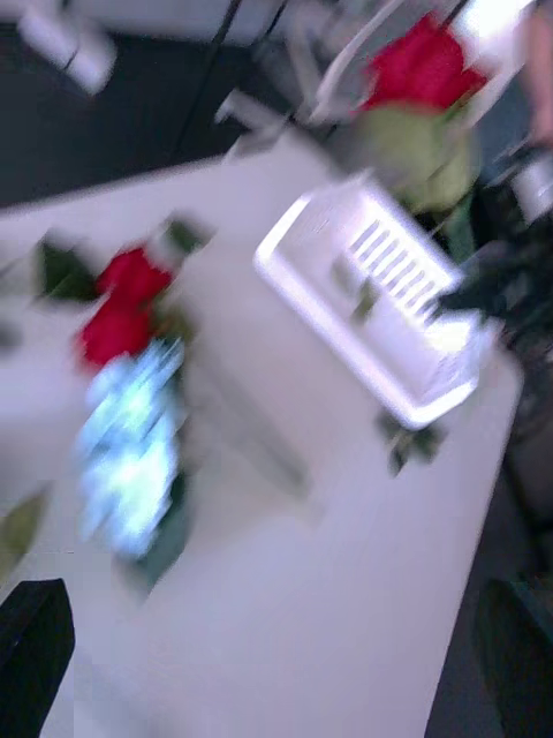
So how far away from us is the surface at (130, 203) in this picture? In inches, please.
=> Close to 25.0 in.
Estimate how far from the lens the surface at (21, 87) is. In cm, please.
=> About 177.6 cm.
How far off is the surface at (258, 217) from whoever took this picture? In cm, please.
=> That's 78.3 cm.
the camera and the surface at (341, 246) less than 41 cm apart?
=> no
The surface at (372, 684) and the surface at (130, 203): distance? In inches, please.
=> Approximately 26.0 in.
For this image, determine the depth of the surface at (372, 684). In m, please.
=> It's 0.463 m away.
